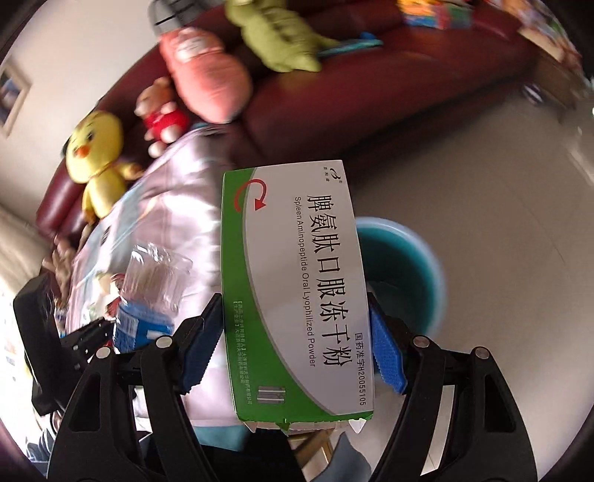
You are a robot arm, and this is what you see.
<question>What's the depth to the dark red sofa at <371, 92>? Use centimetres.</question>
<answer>50.8 cm</answer>
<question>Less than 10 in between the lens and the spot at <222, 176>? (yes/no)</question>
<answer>no</answer>
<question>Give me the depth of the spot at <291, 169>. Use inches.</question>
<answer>5.0 in</answer>
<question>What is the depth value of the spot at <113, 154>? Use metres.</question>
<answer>0.715 m</answer>
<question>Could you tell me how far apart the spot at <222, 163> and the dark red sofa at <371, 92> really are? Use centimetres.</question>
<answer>44.3 cm</answer>
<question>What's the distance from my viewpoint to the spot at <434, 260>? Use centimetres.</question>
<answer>25.5 cm</answer>
